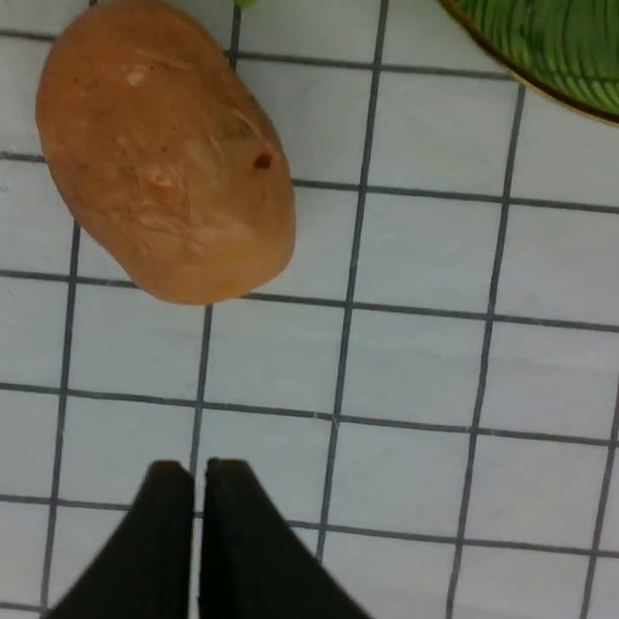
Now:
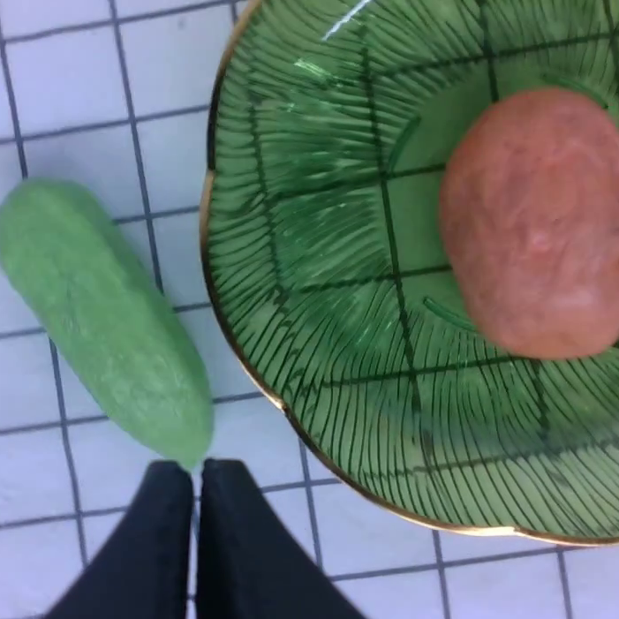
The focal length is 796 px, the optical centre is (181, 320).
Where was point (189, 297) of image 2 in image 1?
out of view
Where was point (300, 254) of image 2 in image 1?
out of view
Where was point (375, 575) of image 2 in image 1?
[429, 189]
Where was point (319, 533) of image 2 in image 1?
[377, 123]
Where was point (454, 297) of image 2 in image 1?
out of view
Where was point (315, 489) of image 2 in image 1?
[388, 67]
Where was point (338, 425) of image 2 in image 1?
out of view
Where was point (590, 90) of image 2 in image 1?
out of view
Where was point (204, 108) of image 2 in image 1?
out of view
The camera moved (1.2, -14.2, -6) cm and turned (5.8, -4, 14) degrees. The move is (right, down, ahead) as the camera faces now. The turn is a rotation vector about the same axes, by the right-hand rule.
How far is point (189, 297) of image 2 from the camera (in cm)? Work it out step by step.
Match in image 1: out of view, so can't triangulate
Depth by eye ≈ 32.6 cm
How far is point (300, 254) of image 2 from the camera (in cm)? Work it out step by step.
Match in image 1: out of view, so can't triangulate
Depth by eye ≈ 31.9 cm
